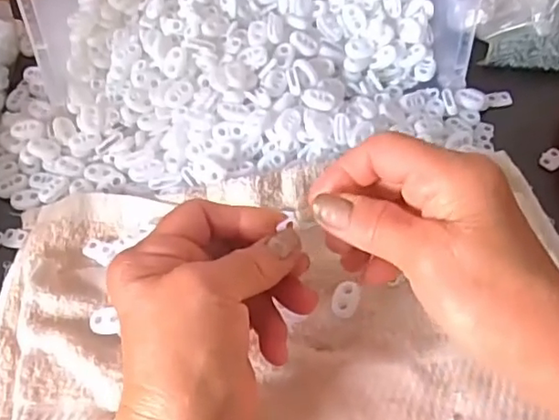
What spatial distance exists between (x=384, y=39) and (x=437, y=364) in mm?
237

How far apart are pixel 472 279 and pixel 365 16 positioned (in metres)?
0.268

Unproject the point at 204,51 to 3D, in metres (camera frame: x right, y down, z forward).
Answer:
(-0.053, -0.112, 0.420)

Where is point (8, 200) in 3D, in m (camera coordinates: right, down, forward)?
(-0.184, -0.006, 0.398)

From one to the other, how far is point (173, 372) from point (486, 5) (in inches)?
14.14

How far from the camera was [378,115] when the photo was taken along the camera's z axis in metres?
0.417

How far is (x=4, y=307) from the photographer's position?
348mm

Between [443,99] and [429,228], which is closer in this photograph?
[429,228]

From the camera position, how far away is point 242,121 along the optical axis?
0.399 metres

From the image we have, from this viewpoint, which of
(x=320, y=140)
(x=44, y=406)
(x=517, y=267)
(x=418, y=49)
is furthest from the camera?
(x=418, y=49)

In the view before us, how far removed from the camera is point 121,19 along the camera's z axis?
0.432 metres

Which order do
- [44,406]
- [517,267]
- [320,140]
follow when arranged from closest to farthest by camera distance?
[517,267], [44,406], [320,140]

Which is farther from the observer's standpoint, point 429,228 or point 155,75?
point 155,75

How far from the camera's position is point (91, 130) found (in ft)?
1.339

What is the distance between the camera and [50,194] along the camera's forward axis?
15.49 inches

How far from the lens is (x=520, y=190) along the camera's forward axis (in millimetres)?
402

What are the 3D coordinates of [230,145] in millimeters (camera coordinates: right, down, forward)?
(-32, -42, 394)

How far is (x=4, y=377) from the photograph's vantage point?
32.3 cm

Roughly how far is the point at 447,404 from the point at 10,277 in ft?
0.859

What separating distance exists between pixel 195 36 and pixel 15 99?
15.0 cm

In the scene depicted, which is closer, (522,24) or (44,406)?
(44,406)

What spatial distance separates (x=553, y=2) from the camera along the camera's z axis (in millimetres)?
438

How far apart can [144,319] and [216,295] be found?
32 mm
